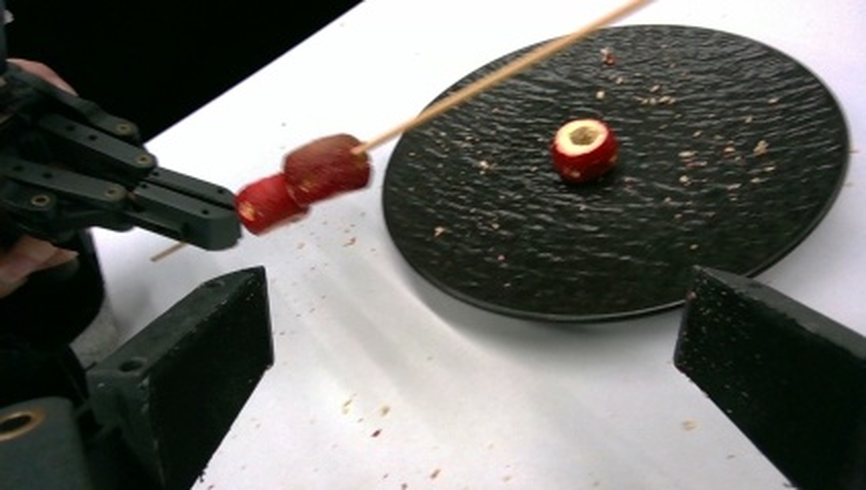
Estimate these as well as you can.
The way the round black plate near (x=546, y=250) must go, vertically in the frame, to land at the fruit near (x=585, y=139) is up.
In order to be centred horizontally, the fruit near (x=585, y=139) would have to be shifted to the left.
